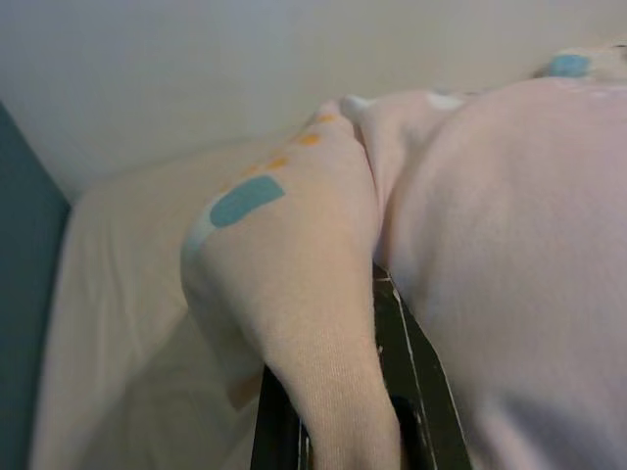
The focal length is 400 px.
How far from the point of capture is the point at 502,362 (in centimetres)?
7.2

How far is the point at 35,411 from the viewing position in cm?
51.0

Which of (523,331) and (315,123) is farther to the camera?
(315,123)

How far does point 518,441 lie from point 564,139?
0.224 feet

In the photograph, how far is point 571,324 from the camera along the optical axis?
0.227 ft

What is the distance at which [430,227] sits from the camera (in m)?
0.092

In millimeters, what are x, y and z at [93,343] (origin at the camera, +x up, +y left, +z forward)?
(-157, 320, 575)

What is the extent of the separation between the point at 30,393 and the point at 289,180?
1.958 ft

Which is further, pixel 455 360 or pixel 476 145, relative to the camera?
pixel 476 145

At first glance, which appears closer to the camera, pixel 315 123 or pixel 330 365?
pixel 330 365

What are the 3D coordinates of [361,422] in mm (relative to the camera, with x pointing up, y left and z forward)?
(-27, -7, 58)

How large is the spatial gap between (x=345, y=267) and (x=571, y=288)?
0.041 meters

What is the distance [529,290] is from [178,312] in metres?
0.591

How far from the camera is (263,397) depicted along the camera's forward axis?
62 mm

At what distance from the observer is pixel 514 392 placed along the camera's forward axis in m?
0.069

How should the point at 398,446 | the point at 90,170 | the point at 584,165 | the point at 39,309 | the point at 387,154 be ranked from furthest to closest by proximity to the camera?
the point at 90,170 > the point at 39,309 > the point at 387,154 > the point at 584,165 > the point at 398,446

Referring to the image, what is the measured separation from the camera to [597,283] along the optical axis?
0.230 ft

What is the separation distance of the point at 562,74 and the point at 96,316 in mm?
1137

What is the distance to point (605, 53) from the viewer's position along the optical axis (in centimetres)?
98.6

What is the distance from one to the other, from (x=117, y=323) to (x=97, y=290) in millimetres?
81

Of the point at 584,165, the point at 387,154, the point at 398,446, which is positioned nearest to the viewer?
the point at 398,446

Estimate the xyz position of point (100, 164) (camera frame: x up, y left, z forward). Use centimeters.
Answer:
(14.5, 44.9, 83.3)

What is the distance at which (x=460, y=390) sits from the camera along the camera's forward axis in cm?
7.4
